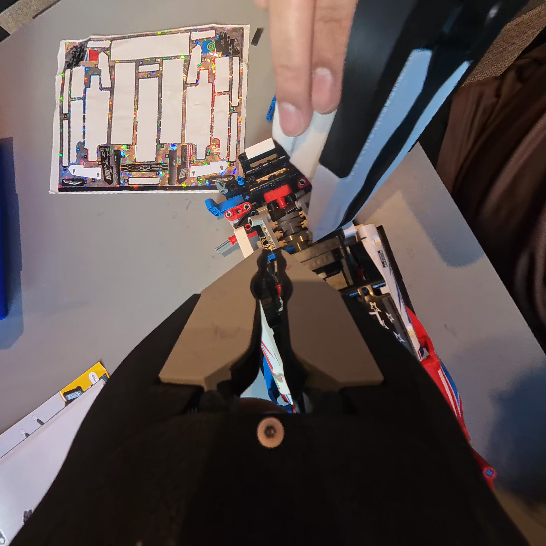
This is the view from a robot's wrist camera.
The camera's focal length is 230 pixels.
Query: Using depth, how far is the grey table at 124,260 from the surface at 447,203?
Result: ~0.300 m
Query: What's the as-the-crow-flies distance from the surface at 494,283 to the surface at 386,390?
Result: Roughly 0.199 m in a straight line.
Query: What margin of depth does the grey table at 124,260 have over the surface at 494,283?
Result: Around 0.037 m deeper.
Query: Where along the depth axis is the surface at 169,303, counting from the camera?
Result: 0.219 m, roughly.
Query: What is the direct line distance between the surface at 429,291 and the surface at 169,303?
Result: It's about 0.233 m.
